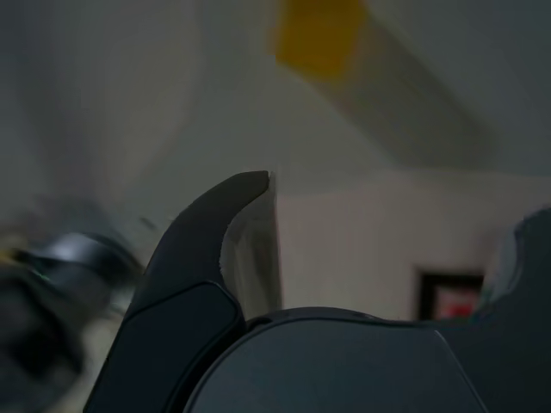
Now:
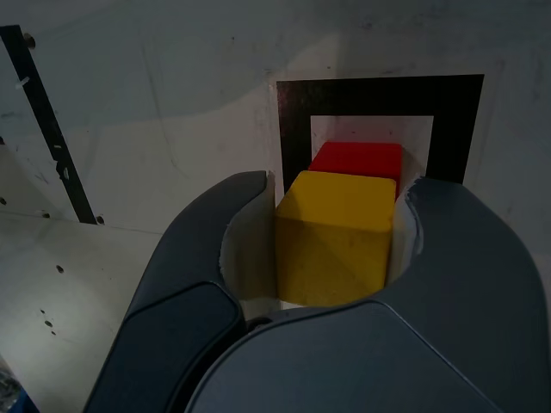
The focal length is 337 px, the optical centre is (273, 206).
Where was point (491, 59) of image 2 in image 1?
out of view
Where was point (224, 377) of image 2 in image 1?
on the gripper
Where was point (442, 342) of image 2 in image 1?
on the gripper
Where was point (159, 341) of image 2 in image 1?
on the gripper
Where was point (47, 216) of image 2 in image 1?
hidden
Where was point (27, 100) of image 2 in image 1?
hidden
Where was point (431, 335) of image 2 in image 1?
on the gripper
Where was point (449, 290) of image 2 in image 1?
on the gripper
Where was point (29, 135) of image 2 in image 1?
hidden
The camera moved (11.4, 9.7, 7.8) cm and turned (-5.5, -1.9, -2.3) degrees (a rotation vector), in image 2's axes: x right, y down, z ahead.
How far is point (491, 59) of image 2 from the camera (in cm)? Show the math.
Match in image 1: out of view, so can't triangulate
Depth by eye ≈ 14.5 cm
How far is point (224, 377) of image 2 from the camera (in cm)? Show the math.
Match in image 1: it moves with the camera, so can't triangulate
Depth by eye ≈ 5.3 cm
